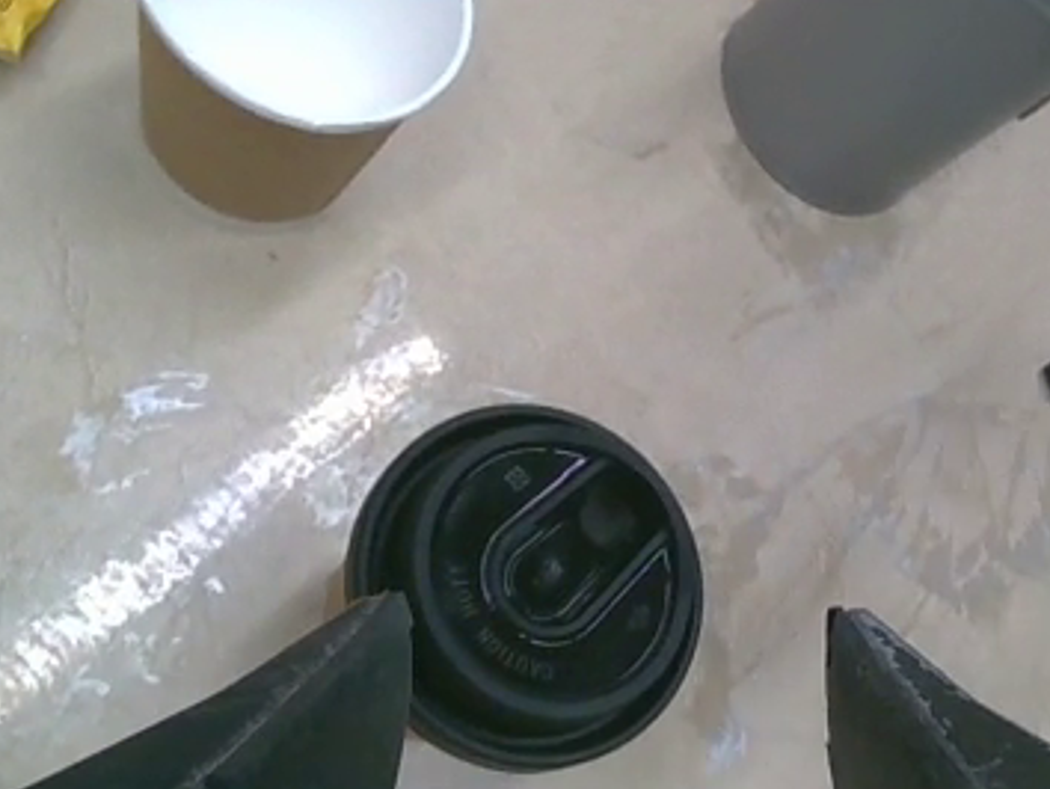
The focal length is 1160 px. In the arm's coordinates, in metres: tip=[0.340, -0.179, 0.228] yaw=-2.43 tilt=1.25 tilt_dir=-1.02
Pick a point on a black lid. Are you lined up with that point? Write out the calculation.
Black lid: at (535, 547)
Where the gripper would land, going straight down: (307, 768)
Error right in the image ~ 0.029 m
Error up in the image ~ 0.043 m
Image right, in the arm's axes = (cos(yaw), sin(yaw)) = (cos(-2.43), sin(-2.43)) = (-0.757, -0.653)
Image up, in the arm's axes = (-sin(yaw), cos(yaw)) = (0.653, -0.757)
Move = error right * image right + error up * image up = 0.029 * (-0.757, -0.653) + 0.043 * (0.653, -0.757) = (0.006, -0.051) m
Target = tip + move = (0.340, -0.179) + (0.006, -0.051) = (0.346, -0.230) m
Distance to move = sqrt(0.006**2 + (-0.051)**2) = 0.051 m
Lined up (within 0.02 m)? 0.051 >= 0.02, so no
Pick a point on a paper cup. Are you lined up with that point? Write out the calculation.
Paper cup: at (306, 1)
Where the gripper would land, going straight down: (307, 768)
Error right in the image ~ -0.037 m
Error up in the image ~ 0.189 m
Image right, in the arm's axes = (cos(yaw), sin(yaw)) = (cos(-2.43), sin(-2.43)) = (-0.757, -0.653)
Image up, in the arm's axes = (-sin(yaw), cos(yaw)) = (0.653, -0.757)
Move = error right * image right + error up * image up = -0.037 * (-0.757, -0.653) + 0.189 * (0.653, -0.757) = (0.151, -0.119) m
Target = tip + move = (0.340, -0.179) + (0.151, -0.119) = (0.491, -0.298) m
Distance to move = sqrt(0.151**2 + (-0.119)**2) = 0.192 m
Lined up (within 0.02 m)? 0.192 >= 0.02, so no
